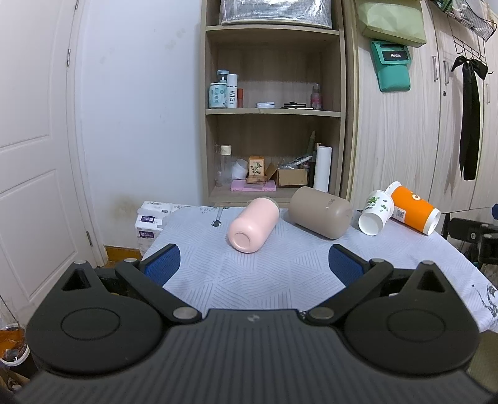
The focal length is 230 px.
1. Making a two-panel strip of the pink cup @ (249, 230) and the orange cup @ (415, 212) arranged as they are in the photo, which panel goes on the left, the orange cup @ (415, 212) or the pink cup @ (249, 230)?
The pink cup
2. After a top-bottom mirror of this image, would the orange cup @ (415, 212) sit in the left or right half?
Right
